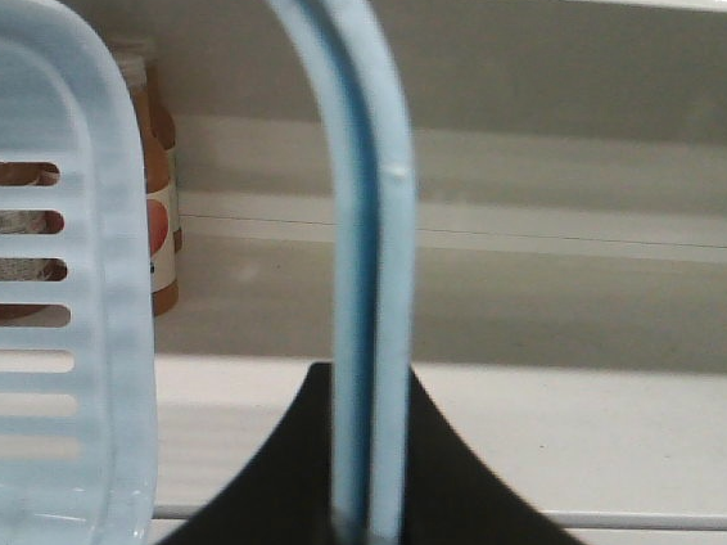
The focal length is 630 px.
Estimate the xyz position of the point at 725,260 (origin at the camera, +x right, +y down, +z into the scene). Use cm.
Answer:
(38.5, -1.3, 68.2)

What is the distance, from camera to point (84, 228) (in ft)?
0.690

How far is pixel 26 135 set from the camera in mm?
195

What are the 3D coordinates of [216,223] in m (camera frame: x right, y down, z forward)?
(-0.151, -0.051, 0.646)

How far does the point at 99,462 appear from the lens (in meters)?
0.238

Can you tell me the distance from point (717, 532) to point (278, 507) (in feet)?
1.276

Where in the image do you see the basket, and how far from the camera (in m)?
[91, 350], 0.224 m

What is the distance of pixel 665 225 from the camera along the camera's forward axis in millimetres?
663

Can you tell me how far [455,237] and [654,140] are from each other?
8.40 inches

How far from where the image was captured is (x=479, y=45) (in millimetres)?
567

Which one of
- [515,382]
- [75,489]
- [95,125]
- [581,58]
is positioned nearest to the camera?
[95,125]

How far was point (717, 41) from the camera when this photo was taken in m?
0.573

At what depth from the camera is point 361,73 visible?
3.10 inches

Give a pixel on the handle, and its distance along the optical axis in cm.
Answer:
[373, 283], 8.4 cm

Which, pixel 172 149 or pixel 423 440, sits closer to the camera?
pixel 423 440

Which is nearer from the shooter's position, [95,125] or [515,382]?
[95,125]

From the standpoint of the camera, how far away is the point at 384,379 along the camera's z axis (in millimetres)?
90

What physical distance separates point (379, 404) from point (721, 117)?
2.108ft

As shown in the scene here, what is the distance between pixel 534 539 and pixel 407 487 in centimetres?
1.6
